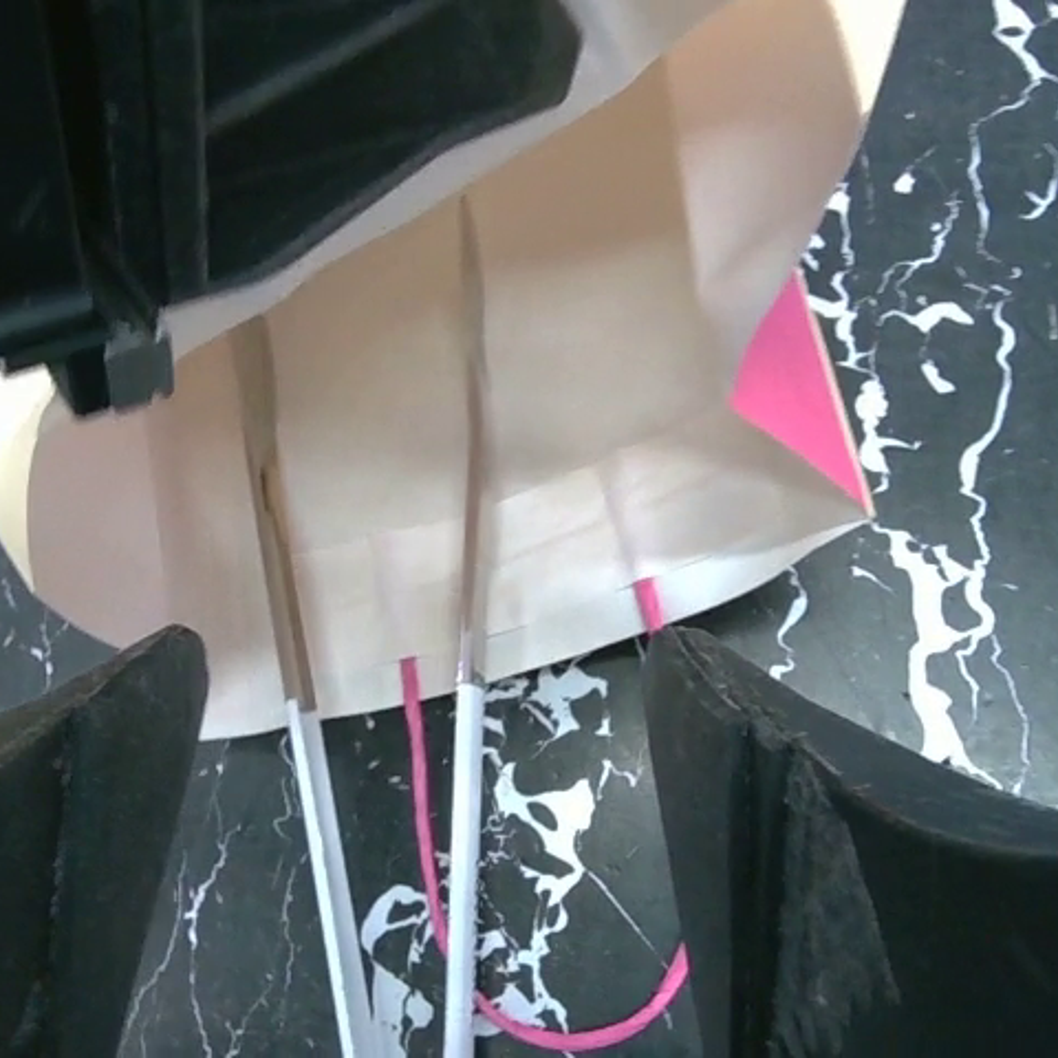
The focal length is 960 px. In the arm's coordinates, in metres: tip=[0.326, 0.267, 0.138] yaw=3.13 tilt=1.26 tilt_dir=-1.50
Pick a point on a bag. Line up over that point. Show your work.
Bag: at (671, 486)
Where the gripper would land: (554, 759)
Error right in the image ~ 0.038 m
Error up in the image ~ 0.064 m
Image right, in the arm's axes = (cos(yaw), sin(yaw)) = (cos(3.13), sin(3.13)) = (-1.000, 0.012)
Image up, in the arm's axes = (-sin(yaw), cos(yaw)) = (-0.012, -1.000)
Move = error right * image right + error up * image up = 0.038 * (-1.000, 0.012) + 0.064 * (-0.012, -1.000) = (-0.039, -0.064) m
Target = tip + move = (0.326, 0.267) + (-0.039, -0.064) = (0.287, 0.203) m
Distance to move = sqrt((-0.039)**2 + (-0.064)**2) = 0.075 m
Already lined up (within 0.02 m)? 0.075 >= 0.02, so no
